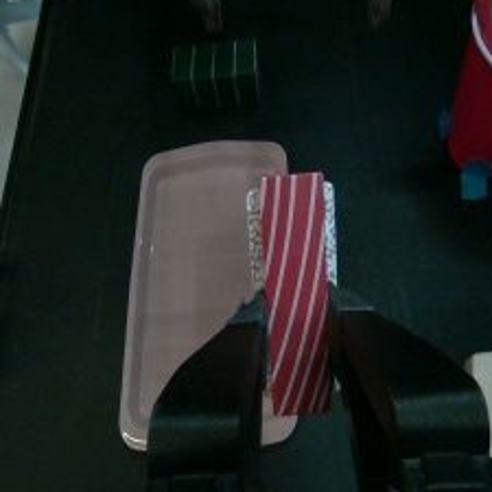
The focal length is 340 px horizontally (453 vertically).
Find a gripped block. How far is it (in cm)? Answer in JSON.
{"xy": [291, 294], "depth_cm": 11.6}
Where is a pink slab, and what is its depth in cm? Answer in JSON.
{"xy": [197, 272], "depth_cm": 29.8}
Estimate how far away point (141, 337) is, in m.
0.282
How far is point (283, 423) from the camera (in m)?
0.249
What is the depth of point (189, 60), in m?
0.324
